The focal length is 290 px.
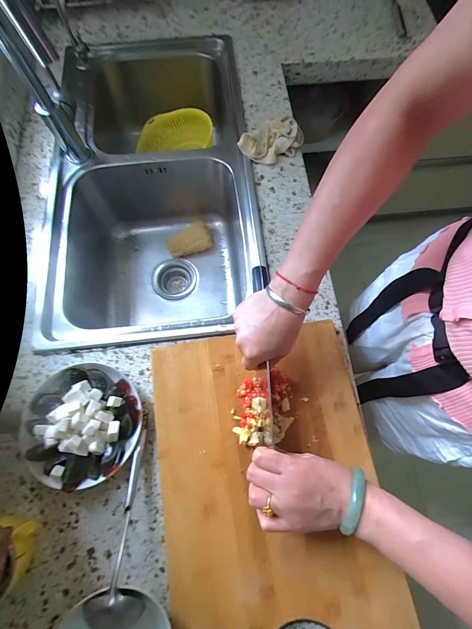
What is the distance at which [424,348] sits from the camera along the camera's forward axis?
14.21 inches

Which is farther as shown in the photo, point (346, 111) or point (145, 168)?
point (346, 111)

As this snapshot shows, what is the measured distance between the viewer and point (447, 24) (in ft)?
0.74

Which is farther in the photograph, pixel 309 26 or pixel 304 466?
pixel 309 26

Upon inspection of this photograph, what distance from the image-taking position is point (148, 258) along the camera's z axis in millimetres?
774

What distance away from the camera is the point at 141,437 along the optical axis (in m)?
0.42

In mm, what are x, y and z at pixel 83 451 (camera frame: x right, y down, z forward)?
(-206, 185, 398)

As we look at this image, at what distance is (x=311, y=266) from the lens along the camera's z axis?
323mm

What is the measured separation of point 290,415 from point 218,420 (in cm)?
10.5

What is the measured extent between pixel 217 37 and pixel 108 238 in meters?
0.55

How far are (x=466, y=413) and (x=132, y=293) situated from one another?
678 mm

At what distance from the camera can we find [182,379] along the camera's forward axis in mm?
439

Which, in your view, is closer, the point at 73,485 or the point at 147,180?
the point at 73,485

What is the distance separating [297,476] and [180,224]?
2.134 feet

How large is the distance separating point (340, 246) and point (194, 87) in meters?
0.70

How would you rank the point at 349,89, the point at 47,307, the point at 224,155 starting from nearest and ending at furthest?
the point at 47,307 < the point at 224,155 < the point at 349,89

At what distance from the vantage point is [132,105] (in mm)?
772

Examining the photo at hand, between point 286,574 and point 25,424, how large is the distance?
0.41 m

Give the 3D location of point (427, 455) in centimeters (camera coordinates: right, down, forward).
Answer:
(29.3, 21.6, 45.2)

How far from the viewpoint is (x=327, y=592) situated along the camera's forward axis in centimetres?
36.5

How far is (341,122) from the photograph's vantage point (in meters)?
0.99

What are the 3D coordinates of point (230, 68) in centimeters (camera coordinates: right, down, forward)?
(-1.4, -60.7, 72.7)

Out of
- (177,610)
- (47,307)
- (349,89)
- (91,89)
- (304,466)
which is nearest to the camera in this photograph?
(304,466)
